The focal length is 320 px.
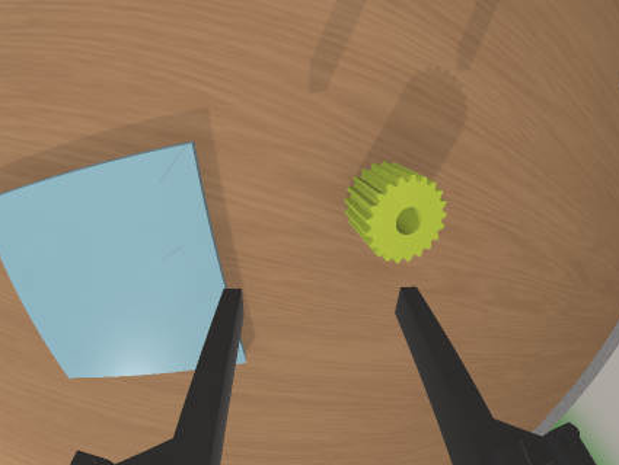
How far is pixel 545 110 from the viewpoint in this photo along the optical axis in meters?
0.128

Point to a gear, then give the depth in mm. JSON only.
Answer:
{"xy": [389, 206], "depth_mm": 103}

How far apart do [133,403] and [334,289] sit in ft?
0.434

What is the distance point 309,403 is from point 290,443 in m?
0.050

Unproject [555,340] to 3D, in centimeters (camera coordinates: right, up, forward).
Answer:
(23.2, -10.1, 22.7)

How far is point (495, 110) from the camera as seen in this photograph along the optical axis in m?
0.122

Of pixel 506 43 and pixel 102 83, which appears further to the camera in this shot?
pixel 506 43

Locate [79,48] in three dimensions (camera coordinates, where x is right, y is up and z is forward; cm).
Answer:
(-7.9, 6.4, 7.8)

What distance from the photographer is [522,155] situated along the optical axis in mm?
135

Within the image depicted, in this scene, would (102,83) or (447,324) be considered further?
(447,324)

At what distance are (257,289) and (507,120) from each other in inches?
5.46

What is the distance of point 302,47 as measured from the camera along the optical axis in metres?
0.097

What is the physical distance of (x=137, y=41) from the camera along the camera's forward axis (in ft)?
0.273

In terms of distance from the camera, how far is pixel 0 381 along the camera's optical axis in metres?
0.122

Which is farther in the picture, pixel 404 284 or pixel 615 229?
pixel 615 229

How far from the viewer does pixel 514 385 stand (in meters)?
0.239

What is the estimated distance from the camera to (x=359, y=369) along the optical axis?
16.7cm

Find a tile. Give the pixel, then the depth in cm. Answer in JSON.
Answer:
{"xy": [115, 263], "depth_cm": 10.6}

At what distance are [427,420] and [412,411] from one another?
0.099ft
